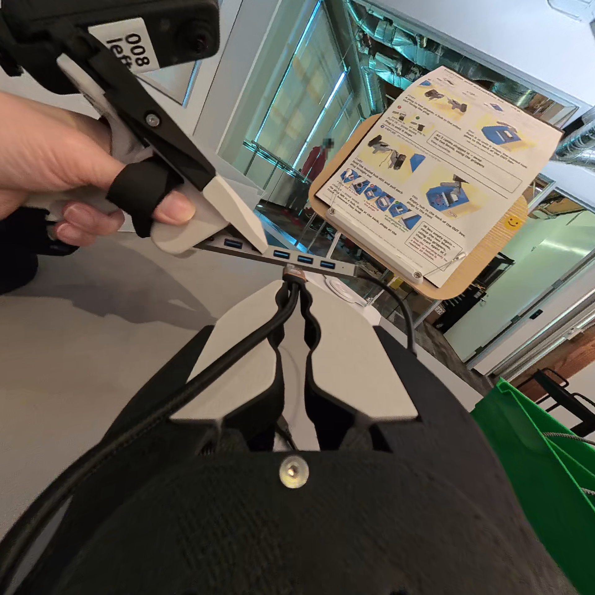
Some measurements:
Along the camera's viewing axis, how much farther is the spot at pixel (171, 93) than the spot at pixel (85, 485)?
How much farther the spot at pixel (171, 93) is than the spot at pixel (85, 485) from the camera: 261.5 centimeters.
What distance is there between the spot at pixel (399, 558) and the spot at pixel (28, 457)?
The distance separating the spot at pixel (399, 558) and the spot at pixel (28, 457) is roughly 16.3 centimeters.
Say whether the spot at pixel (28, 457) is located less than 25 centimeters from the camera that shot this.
Yes
